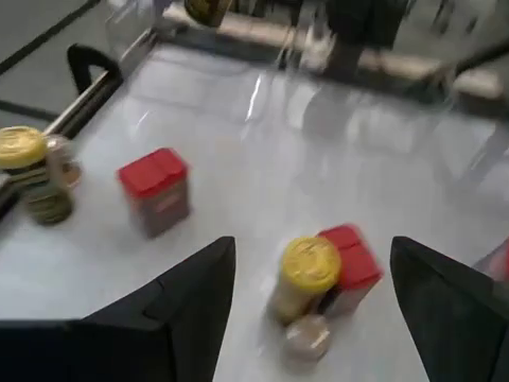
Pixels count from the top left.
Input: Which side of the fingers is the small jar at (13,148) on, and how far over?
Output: 0.263 meters to the left.
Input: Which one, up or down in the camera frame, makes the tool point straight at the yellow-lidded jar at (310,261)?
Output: Down.
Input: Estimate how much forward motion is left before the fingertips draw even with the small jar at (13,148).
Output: 0.213 meters.
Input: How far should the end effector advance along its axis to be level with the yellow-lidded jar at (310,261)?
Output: 0.157 meters.
